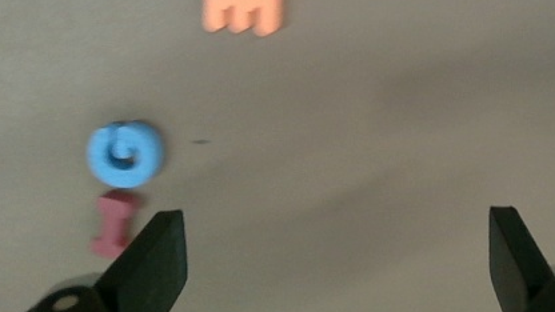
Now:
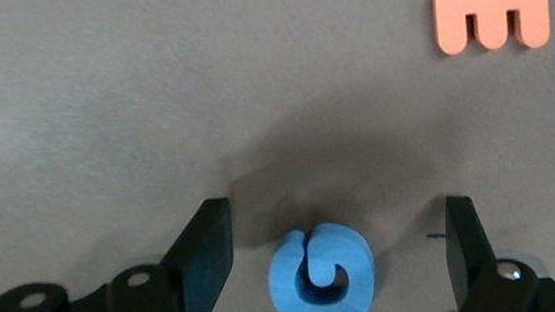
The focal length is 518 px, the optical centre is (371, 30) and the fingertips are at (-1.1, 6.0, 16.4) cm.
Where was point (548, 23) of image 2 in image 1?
[279, 19]
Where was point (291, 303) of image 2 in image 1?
[99, 165]
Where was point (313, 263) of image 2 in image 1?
[117, 143]
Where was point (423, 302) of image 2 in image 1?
[191, 181]
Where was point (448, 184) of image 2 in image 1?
[204, 112]
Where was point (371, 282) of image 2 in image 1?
[156, 161]
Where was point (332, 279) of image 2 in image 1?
[129, 155]
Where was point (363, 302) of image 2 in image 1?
[149, 172]
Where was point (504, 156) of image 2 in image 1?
[235, 99]
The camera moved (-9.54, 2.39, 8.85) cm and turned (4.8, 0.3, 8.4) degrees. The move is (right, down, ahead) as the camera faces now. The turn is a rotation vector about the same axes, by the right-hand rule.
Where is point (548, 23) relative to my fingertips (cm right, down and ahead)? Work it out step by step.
Match in image 1: (279, 19)
Lens distortion: small
With the camera's turn undone = (279, 19) rotated by (-4.8, -0.3, -8.4) degrees = (279, 76)
Shift in x = 279 − 548 = -269 px
Pixels from centre = 279 − 371 = -92 px
Depth = (focal length × move right − pixels from centre × move ahead) / shift = (518 × (-9.54) − (-92) × 8.85) / (-269) = (-4941.72 − (-814.2)) / (-269) = -4127.52 / (-269) = 15.3 cm
Right of the camera = (x − centre x) × depth / focal length = (548 − 371) × 15.3 / 518 = 5.2 cm
Down from the camera = (y − centre y) × depth / focal length = (23 − 30) × 15.3 / 518 = -0.2 cm
From the fingertips = (right, down, depth) − fingertips = (5.2, -0.2, 15.3) − (-1.1, 6.0, 16.4) = (6.3, -6.2, -1.1) cm
Between the fingers? no
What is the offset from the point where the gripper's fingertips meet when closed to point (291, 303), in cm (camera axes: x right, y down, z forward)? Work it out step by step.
Match in image 1: (99, 165)
Lens distortion: small
With the camera's turn undone = (99, 165) rotated by (-4.8, -0.3, -8.4) degrees = (114, 253)
Shift in x = 114 − 291 = -177 px
Pixels from centre = 114 − 371 = -257 px
Depth = (focal length × move right − pixels from centre × move ahead) / shift = (518 × (-9.54) − (-257) × 8.85) / (-177) = (-4941.72 − (-2274.45)) / (-177) = -2667.27 / (-177) = 15.1 cm
Right of the camera = (x − centre x) × depth / focal length = (291 − 371) × 15.1 / 518 = -2.3 cm
Down from the camera = (y − centre y) × depth / focal length = (303 − 30) × 15.1 / 518 = 8.0 cm
From the fingertips = (right, down, depth) − fingertips = (-2.3, 8.0, 15.1) − (-1.1, 6.0, 16.4) = (-1.2, 2.0, -1.3) cm
Between the fingers? no
